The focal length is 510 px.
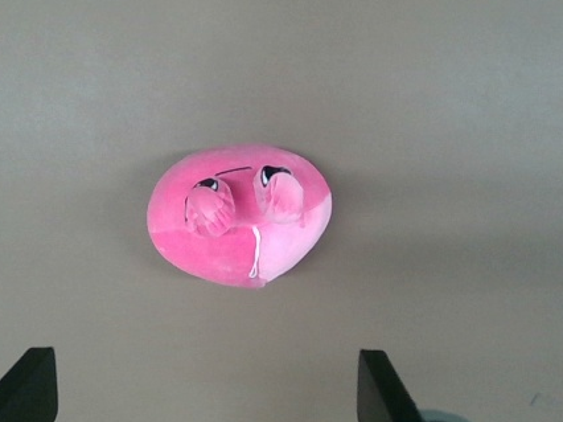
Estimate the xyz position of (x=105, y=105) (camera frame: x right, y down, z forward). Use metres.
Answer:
(-0.206, -0.123, 0.577)

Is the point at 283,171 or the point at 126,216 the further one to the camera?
the point at 126,216

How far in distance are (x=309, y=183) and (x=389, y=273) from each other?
0.616 ft

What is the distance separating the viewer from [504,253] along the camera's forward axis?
64.5cm

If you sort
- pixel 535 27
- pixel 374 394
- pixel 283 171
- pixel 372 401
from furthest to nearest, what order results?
pixel 535 27
pixel 283 171
pixel 372 401
pixel 374 394

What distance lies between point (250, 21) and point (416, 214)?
301mm

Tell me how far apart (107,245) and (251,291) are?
0.597 feet

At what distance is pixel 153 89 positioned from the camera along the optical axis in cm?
58.0

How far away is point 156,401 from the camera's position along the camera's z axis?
2.082 feet

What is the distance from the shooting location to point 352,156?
24.11 inches

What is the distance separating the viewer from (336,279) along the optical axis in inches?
24.87

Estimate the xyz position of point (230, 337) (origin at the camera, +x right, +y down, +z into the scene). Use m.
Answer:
(-0.063, 0.155, 0.631)

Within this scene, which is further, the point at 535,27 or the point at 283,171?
the point at 535,27

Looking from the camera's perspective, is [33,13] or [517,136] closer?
[33,13]

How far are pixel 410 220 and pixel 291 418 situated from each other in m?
0.286

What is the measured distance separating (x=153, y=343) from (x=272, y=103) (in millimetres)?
323

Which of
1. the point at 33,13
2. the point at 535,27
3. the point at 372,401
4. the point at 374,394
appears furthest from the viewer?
the point at 535,27

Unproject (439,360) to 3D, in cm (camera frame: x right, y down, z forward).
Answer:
(19.3, 18.4, 65.7)

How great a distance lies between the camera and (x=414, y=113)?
611 millimetres

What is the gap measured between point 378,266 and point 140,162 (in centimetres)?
31.1

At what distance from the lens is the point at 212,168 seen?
486 millimetres

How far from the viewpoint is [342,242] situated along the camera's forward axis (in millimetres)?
626

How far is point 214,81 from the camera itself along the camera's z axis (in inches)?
23.03
